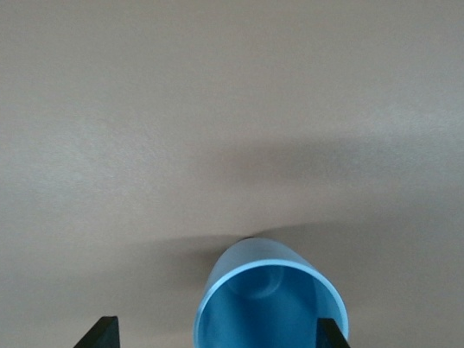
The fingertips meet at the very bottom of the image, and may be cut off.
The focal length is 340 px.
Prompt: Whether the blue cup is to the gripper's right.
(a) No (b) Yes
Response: b

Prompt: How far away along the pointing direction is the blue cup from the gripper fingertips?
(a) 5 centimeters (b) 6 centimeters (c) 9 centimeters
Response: c

